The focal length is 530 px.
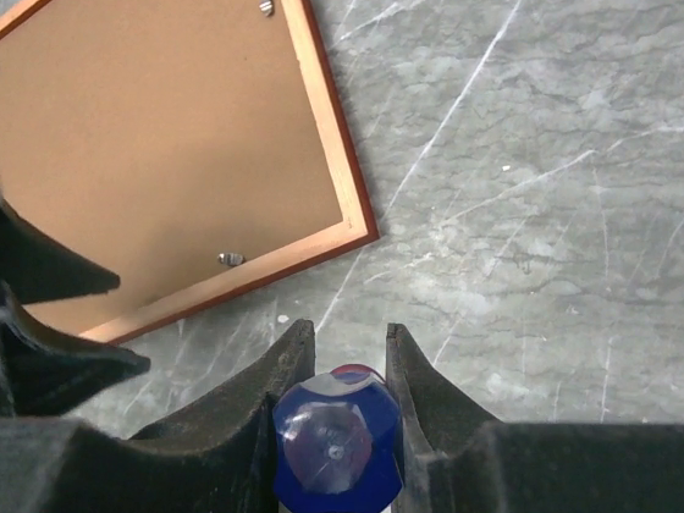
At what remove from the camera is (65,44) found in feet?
1.600

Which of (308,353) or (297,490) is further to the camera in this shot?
(308,353)

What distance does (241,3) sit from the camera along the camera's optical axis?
0.406 meters

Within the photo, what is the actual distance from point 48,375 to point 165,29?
0.942 ft

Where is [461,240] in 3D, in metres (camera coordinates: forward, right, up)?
(0.308, 0.070, 0.010)

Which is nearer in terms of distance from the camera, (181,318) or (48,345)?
(48,345)

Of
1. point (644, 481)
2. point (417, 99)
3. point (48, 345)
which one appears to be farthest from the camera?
point (417, 99)

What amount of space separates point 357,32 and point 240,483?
0.343 meters

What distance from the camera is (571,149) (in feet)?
0.939

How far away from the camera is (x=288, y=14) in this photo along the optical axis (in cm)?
37.4

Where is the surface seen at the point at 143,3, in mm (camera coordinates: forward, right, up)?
(448, -164, 210)

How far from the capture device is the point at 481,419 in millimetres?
79

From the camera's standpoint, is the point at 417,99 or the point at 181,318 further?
the point at 181,318

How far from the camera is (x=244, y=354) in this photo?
0.368 m

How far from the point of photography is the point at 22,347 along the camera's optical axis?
26.0 cm

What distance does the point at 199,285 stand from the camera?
0.387 meters

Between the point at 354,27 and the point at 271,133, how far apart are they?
0.300ft

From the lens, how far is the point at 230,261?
38.2cm

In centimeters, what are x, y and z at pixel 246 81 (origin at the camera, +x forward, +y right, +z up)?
(39.5, -7.0, 12.9)

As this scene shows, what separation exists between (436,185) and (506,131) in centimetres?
5.1

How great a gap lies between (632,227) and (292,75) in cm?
24.3

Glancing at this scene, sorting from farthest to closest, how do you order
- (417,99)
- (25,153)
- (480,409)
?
(25,153), (417,99), (480,409)

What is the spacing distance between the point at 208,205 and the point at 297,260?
3.81 inches
